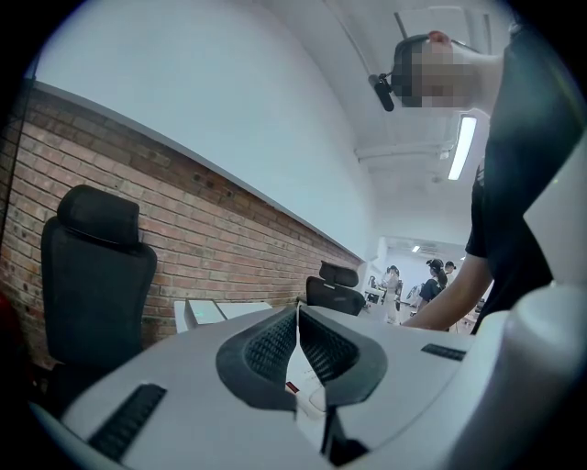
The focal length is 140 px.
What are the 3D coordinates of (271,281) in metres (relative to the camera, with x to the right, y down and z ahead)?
(-0.202, 0.357, 1.062)

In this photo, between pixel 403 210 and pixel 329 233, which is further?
pixel 403 210

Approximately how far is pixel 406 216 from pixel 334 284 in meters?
2.82

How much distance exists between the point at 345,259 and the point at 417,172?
2233 millimetres

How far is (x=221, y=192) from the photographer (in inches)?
27.57

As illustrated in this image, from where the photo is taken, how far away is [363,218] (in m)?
2.36

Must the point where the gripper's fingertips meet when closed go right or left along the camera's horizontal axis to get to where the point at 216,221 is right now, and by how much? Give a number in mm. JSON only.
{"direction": "left", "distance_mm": 454}

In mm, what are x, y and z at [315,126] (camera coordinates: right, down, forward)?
(167, -992, 1046)

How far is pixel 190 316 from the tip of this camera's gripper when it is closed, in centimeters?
57.7

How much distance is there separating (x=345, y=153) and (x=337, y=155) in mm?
246

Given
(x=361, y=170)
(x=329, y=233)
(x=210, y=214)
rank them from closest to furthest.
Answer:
(x=210, y=214) < (x=329, y=233) < (x=361, y=170)

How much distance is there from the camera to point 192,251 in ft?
2.02

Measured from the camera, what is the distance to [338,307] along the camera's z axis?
96.9cm

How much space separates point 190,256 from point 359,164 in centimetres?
241.3

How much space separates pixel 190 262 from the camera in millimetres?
608

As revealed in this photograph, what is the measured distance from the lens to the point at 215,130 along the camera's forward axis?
0.50 metres

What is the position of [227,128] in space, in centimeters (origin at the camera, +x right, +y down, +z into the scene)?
(-34.2, -53.1, 54.0)

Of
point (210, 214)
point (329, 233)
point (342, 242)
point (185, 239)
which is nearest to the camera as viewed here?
point (185, 239)

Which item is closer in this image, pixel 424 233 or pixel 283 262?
pixel 283 262

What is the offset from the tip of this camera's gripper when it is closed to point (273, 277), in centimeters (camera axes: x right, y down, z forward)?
(-19.6, 27.6, 96.2)

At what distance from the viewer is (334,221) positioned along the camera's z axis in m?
1.48

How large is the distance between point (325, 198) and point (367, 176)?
1740 mm

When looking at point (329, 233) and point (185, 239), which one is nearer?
point (185, 239)

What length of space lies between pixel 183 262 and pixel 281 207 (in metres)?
0.65

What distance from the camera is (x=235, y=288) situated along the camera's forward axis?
0.82 metres

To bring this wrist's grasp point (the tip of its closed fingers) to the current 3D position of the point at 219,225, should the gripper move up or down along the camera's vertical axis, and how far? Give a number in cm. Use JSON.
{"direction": "up", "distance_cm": 11.7}

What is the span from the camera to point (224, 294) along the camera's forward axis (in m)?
0.76
